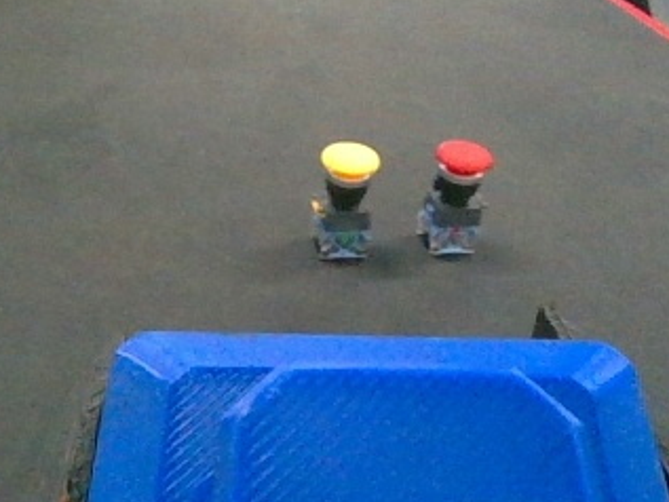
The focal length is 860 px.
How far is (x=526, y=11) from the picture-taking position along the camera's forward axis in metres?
1.138

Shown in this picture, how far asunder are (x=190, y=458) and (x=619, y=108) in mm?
904

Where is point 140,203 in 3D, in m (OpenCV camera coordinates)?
(-0.149, -0.036, 0.643)

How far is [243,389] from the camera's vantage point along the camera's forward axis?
7.3 cm

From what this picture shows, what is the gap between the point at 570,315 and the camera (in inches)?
23.18

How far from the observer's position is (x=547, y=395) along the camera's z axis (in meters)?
0.078

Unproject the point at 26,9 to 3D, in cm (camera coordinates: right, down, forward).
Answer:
(-36.5, -28.6, 96.4)

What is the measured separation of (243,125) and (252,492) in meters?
0.724

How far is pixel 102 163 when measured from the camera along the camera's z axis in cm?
69.2

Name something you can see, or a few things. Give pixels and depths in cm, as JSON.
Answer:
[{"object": "yellow-capped push button", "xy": [347, 197], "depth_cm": 57.9}, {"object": "blue bin", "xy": [378, 498], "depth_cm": 7.2}]

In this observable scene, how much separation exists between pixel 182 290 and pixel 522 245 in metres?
0.256

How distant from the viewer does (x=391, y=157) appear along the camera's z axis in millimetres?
751

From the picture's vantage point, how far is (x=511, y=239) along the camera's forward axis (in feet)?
2.156

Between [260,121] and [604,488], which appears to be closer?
[604,488]

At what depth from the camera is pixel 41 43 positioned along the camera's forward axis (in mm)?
885

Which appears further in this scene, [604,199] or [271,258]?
[604,199]

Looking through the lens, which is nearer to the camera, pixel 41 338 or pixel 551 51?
pixel 41 338

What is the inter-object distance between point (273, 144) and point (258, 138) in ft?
0.061
